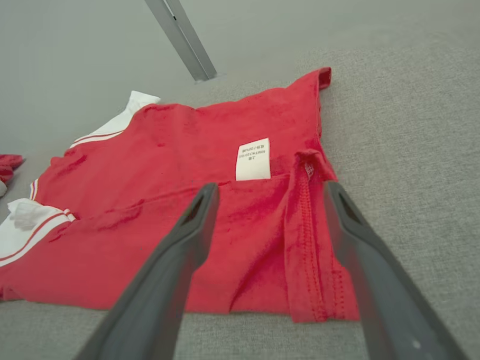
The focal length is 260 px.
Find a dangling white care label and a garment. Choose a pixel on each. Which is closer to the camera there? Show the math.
Dangling white care label: pixel (252, 168), depth ~ 19.6 cm
Garment: pixel (113, 192), depth ~ 27.4 cm
Depths: 19.6 < 27.4
Closer to the camera: dangling white care label
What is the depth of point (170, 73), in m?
0.76
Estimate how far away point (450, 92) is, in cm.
21.2
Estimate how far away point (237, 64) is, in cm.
73.3
